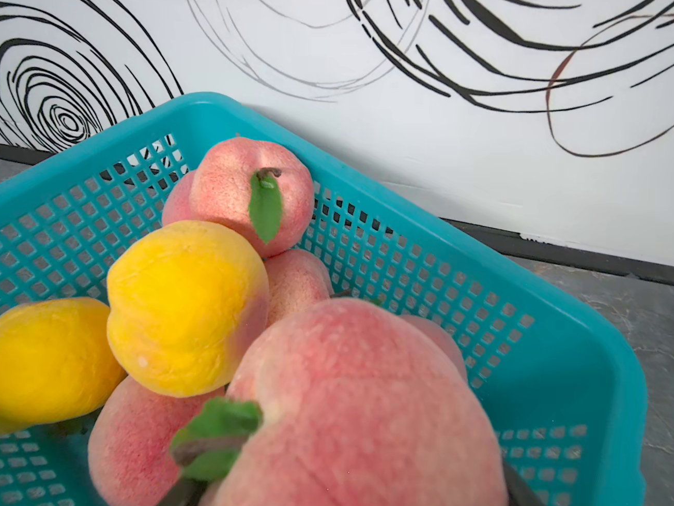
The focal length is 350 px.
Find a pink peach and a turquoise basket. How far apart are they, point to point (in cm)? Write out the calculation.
Pink peach: at (239, 157), depth ≈ 21.3 cm
Turquoise basket: at (32, 241), depth ≈ 22.7 cm
Difference in the image plane ≈ 14.9 cm
Depth difference = 22.7 - 21.3 = 1.4 cm
Distance = sqrt(difference in the image plane^2 + depth difference^2) = sqrt(14.9^2 + 1.4^2) = 15.0 cm
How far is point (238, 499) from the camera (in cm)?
6.1
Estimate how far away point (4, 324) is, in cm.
19.4
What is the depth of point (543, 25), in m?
0.27
